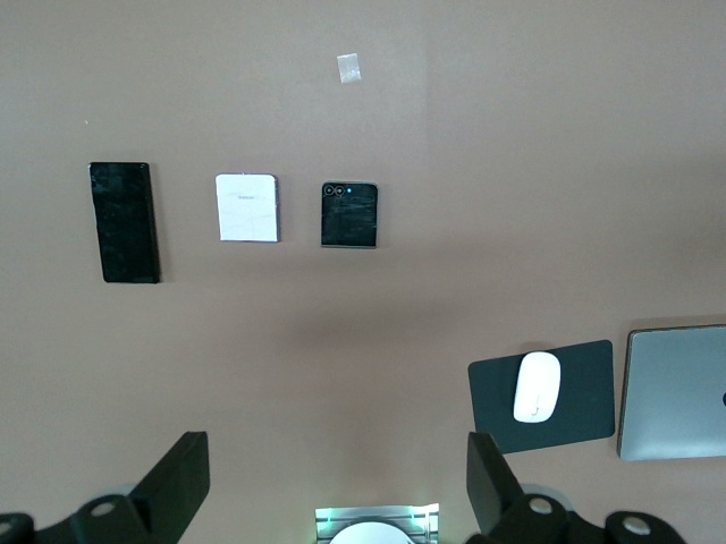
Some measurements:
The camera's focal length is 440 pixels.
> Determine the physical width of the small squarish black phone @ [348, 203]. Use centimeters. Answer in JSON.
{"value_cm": 6.8}
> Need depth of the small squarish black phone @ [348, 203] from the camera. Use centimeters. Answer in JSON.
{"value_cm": 56.2}
